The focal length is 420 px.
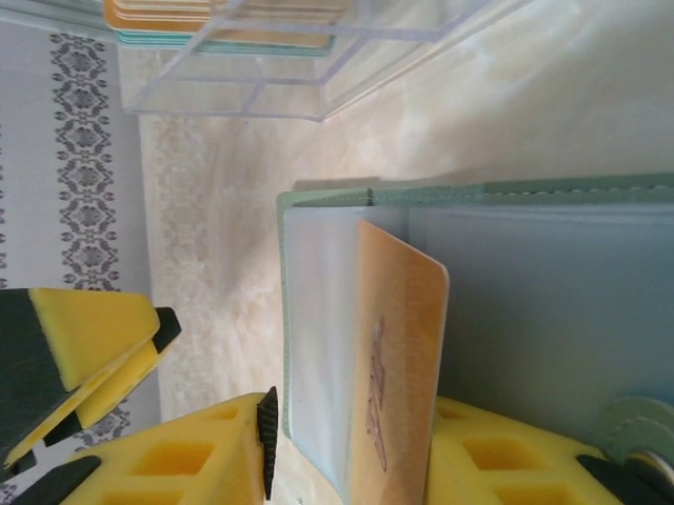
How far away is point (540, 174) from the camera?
82mm

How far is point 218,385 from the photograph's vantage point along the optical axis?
29.6 cm

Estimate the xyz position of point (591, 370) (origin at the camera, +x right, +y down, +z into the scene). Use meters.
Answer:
(0.047, 0.021, 0.075)

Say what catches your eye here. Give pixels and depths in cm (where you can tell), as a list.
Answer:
- clear box (316, 74)
- orange credit card (400, 358): 8.0 cm
- sage-green card holder (548, 294): 8.2 cm

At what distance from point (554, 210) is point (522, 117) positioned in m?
0.021

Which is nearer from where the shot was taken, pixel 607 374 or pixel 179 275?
pixel 607 374

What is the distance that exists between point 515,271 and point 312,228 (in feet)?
0.266

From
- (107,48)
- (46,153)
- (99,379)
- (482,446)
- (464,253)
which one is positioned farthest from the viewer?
(107,48)

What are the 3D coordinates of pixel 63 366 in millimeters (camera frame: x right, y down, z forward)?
(-84, 34, 127)

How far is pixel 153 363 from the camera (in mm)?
198

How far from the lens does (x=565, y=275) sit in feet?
0.257

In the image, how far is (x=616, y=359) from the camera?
7.1cm

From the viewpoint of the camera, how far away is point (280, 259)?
189 millimetres

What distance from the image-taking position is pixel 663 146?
0.210ft

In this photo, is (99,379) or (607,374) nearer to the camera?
(607,374)

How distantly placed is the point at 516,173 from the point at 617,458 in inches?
2.18

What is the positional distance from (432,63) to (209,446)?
9.9 cm

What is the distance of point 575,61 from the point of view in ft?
0.245
